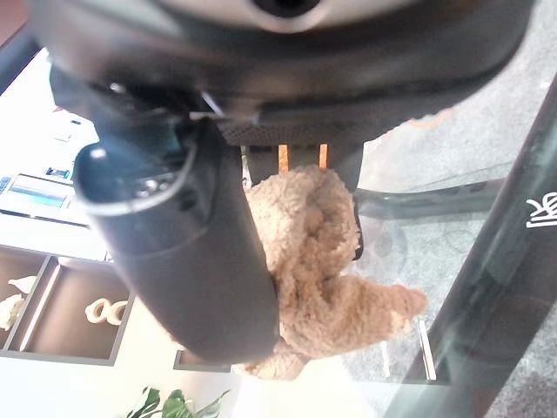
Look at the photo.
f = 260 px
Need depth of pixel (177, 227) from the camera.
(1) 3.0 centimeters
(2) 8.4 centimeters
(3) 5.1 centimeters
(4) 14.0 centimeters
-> (3)
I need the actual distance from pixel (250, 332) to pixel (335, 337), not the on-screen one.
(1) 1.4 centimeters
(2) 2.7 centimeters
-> (2)
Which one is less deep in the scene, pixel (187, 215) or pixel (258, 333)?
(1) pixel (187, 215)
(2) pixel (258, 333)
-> (1)
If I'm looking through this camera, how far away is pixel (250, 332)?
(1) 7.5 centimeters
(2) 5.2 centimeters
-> (1)
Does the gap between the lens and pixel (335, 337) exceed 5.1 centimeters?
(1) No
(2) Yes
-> (2)
